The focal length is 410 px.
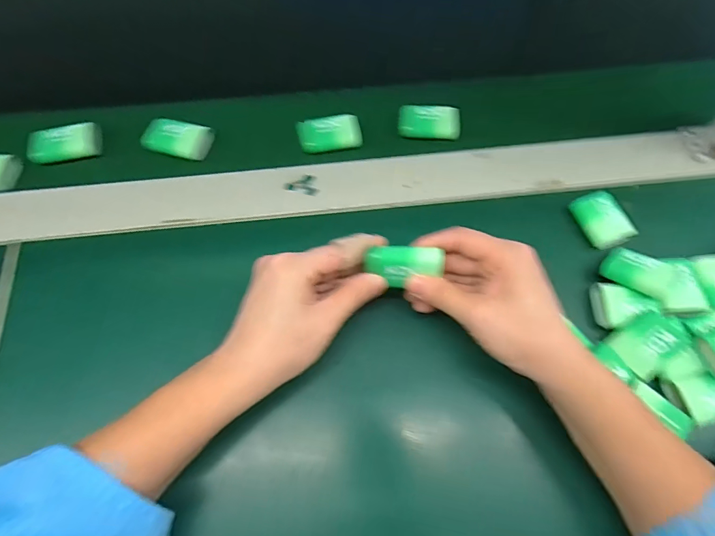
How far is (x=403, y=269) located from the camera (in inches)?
11.17

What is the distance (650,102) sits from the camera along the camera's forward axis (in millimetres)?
402

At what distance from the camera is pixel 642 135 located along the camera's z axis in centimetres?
41.1

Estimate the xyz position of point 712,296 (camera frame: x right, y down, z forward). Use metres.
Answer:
(0.278, 0.022, 0.319)

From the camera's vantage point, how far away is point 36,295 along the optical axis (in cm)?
33.0

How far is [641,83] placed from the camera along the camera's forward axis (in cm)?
40.4

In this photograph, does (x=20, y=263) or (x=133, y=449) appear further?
(x=20, y=263)

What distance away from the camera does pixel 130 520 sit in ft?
0.730

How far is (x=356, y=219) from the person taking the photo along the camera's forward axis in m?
0.378

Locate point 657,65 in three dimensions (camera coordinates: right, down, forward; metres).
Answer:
(0.287, -0.193, 0.390)

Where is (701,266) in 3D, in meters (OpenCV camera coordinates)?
(0.281, -0.002, 0.333)

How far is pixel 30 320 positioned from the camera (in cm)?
32.6

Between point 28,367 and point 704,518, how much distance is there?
460 millimetres

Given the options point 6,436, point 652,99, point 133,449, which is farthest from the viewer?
point 652,99

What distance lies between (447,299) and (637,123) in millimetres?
318

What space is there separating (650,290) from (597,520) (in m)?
0.169

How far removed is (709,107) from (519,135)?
17.4 cm

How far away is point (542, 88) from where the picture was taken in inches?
18.21

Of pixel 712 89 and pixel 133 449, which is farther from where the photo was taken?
pixel 712 89

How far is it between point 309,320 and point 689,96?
410mm

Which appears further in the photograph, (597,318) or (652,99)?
(652,99)

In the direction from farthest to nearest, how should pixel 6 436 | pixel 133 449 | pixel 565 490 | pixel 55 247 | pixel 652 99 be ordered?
pixel 652 99, pixel 55 247, pixel 6 436, pixel 565 490, pixel 133 449

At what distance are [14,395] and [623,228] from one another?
50.1cm
